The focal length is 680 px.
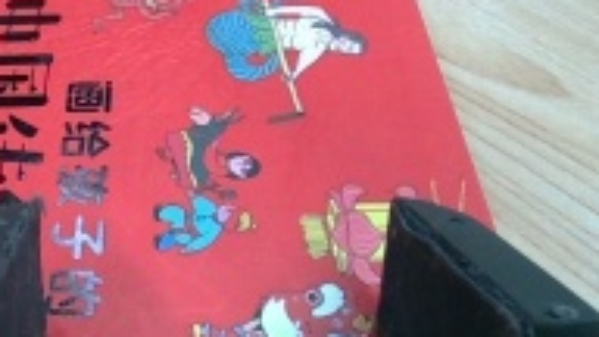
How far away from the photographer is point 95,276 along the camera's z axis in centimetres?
11.0

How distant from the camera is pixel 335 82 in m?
0.15

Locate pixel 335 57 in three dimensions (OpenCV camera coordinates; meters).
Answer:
(0.007, -0.023, 0.150)

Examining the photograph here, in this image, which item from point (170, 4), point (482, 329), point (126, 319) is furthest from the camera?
point (170, 4)

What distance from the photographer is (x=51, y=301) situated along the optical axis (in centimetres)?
10.6

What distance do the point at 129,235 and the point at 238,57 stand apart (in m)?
0.05

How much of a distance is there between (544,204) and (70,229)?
93 millimetres

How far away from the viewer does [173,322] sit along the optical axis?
10.7cm

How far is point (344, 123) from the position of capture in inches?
5.46

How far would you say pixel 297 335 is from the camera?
0.11m

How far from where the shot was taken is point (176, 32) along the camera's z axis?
15.0cm

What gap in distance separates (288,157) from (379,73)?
0.03 metres

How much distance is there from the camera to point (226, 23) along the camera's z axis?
0.503 ft

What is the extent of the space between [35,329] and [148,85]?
0.07m

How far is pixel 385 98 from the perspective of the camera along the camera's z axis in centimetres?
14.4

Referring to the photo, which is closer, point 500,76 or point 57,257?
point 57,257

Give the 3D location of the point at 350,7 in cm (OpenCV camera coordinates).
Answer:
(1.0, -3.6, 16.1)

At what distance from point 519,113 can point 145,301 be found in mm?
96

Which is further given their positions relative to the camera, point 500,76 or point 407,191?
point 500,76

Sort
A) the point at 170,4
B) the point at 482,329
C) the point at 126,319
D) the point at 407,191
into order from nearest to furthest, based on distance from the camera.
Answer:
1. the point at 482,329
2. the point at 126,319
3. the point at 407,191
4. the point at 170,4

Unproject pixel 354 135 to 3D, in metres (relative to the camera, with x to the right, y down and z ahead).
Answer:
(0.010, -0.006, 0.137)
